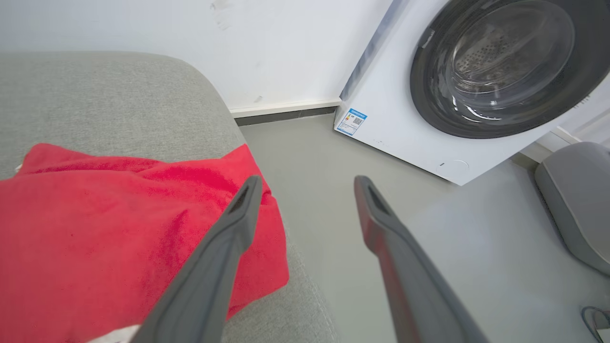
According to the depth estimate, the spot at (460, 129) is 82.2 cm from the camera.
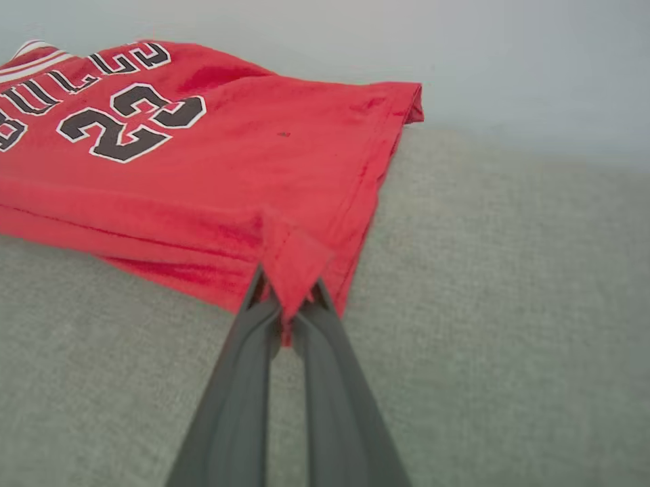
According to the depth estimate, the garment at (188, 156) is 21.9 cm from the camera.
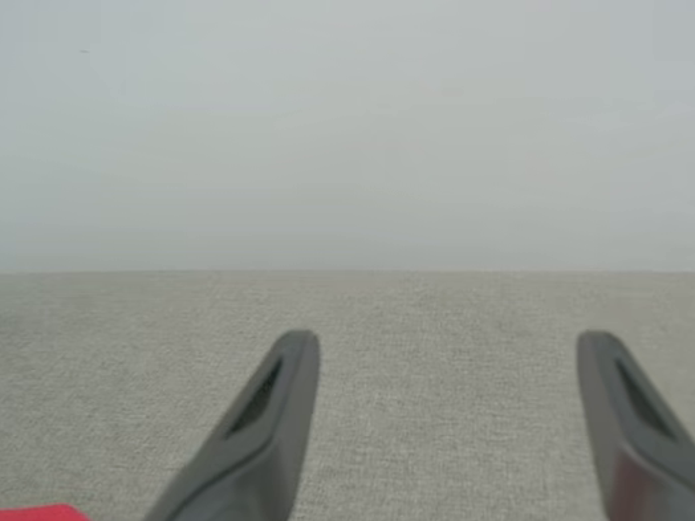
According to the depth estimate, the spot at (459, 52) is 58.9 cm from the camera.
